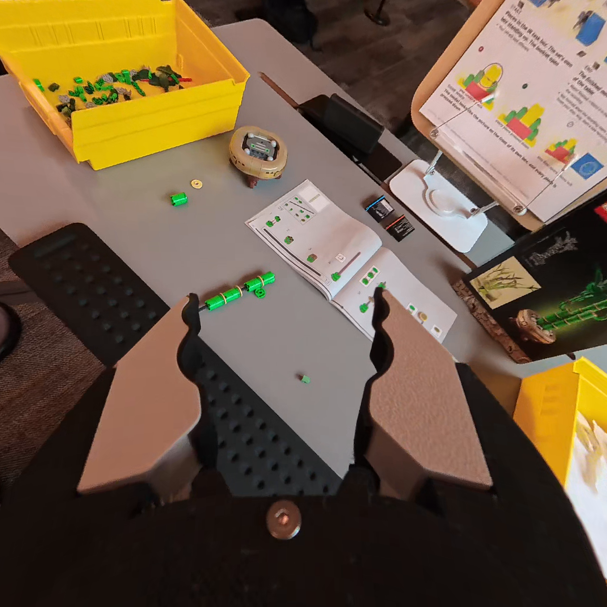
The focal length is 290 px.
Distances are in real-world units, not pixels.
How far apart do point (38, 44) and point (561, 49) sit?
2.459 ft

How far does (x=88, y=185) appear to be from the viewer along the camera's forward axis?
42.8cm

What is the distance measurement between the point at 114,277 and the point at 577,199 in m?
0.692

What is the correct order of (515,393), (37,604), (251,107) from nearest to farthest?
(37,604) < (515,393) < (251,107)

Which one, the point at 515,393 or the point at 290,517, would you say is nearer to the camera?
the point at 290,517

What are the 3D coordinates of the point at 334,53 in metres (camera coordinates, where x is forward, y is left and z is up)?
(2.245, -0.213, 1.815)

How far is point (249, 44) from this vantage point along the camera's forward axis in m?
0.705

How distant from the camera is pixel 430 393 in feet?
0.261

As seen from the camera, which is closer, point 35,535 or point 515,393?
point 35,535

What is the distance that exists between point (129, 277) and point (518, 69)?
2.066 feet

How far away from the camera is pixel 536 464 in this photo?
0.208ft

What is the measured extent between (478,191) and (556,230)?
1975 millimetres

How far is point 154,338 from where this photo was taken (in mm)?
97

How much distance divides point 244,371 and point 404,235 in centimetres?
41.1

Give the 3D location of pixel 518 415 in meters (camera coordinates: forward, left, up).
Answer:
(0.497, -0.354, -0.189)

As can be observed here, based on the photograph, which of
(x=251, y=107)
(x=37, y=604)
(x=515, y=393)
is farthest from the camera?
(x=251, y=107)

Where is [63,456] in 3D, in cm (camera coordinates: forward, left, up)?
(6.0, 5.3, -3.4)

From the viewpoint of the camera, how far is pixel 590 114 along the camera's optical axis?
0.448 metres

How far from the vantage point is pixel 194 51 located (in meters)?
0.546

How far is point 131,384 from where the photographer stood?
78mm

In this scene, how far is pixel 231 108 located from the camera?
0.521 meters
